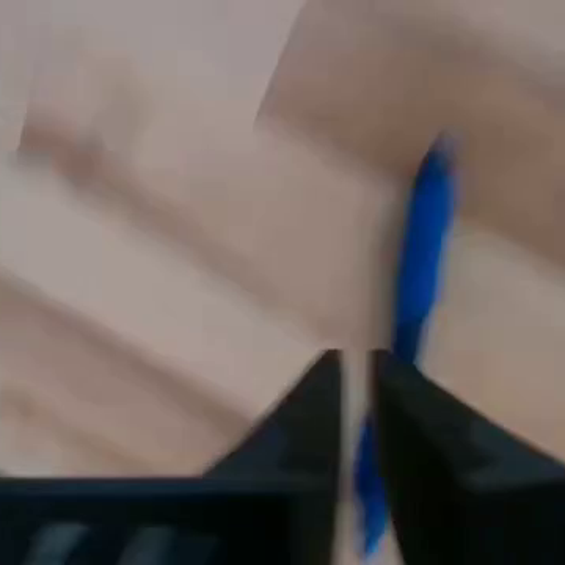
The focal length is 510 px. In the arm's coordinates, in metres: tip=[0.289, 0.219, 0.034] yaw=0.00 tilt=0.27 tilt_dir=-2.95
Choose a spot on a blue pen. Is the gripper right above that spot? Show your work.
Blue pen: pixel (427, 236)
Where the gripper would land: (386, 295)
Error right in the image ≈ 0.010 m
Error up in the image ≈ 0.019 m
Image right, in the arm's axes = (cos(yaw), sin(yaw)) = (cos(0.00), sin(0.00)) = (1.000, 0.000)
Image up, in the arm's axes = (-sin(yaw), cos(yaw)) = (0.000, 1.000)
Move = error right × image right + error up × image up = 0.010 × (1.000, 0.000) + 0.019 × (0.000, 1.000) = (0.010, 0.019) m
New position = tip + move = (0.289, 0.219) + (0.010, 0.019) = (0.299, 0.238) m
Length of the move = √(0.010² + 0.019²) = 0.021 m
Lined up (within 0.02 m)? 0.021 ≥ 0.02, so no
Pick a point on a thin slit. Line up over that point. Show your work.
Thin slit: pixel (353, 369)
Where the gripper would land: (386, 295)
Error right in the image ≈ -0.008 m
Error up in the image ≈ -0.026 m
Image right, in the arm's axes = (cos(yaw), sin(yaw)) = (cos(0.00), sin(0.00)) = (1.000, 0.000)
Image up, in the arm's axes = (-sin(yaw), cos(yaw)) = (0.000, 1.000)
Move = error right × image right + error up × image up = -0.008 × (1.000, 0.000) + (-0.026) × (0.000, 1.000) = (-0.008, -0.026) m
New position = tip + move = (0.289, 0.219) + (-0.008, -0.026) = (0.281, 0.193) m
Length of the move = √((-0.008)² + (-0.026)²) = 0.027 m
Already lined up (within 0.02 m)? 0.027 ≥ 0.02, so no
